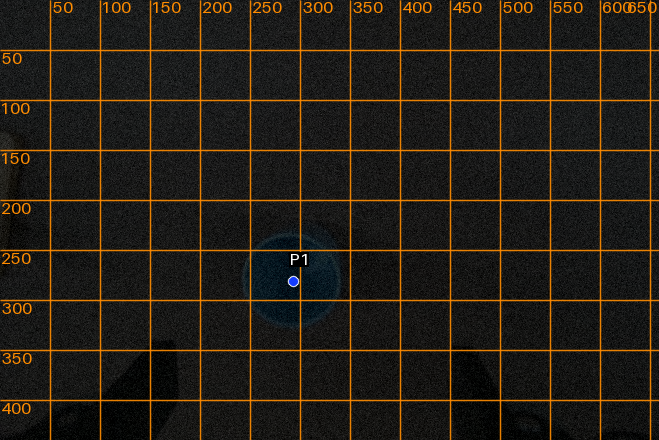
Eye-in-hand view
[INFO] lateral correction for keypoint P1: left
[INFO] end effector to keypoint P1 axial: 28.0 cm
